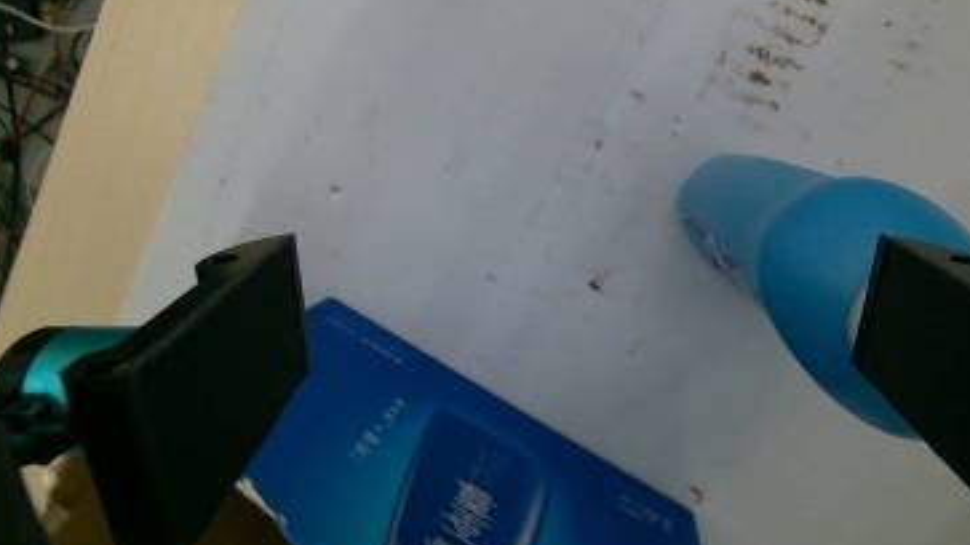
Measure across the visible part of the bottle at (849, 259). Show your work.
Real span ≈ 4.7 cm
Endpoints: (778, 331), (916, 193)
Apparent span = sqrt((916 - 778)^2 + (331 - 193)^2) = 195 px
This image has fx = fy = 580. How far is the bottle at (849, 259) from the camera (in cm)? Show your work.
Distance = focal length * real span / apparent span = 580 * 4.7 / 195 = 14.0 cm
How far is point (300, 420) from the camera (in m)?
0.231
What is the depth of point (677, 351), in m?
0.321
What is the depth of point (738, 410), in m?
0.322
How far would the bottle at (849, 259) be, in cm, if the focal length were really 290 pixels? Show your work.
Distance = focal length * real span / apparent span = 290 * 4.7 / 195 = 7.0 cm
